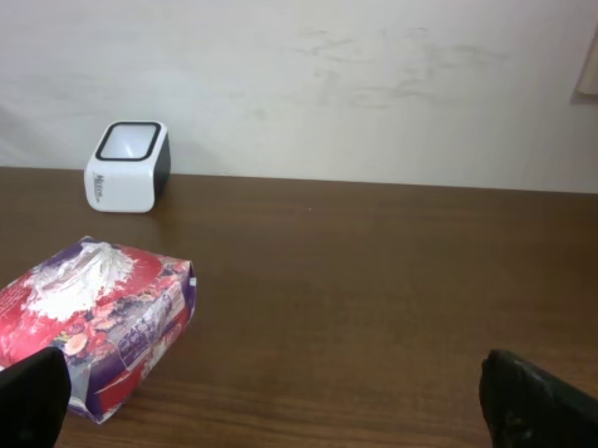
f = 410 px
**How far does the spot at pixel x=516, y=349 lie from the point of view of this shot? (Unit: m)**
Maybe 0.341 m.

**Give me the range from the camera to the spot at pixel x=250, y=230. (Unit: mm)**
491 mm.

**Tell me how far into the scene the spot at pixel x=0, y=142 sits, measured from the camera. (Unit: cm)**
The depth is 62.8 cm.

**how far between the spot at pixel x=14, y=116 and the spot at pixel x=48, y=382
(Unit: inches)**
Around 27.0 in, point to point.

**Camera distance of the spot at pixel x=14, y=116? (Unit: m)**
Roughly 0.606 m from the viewpoint.

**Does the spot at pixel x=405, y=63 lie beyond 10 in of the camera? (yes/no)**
yes

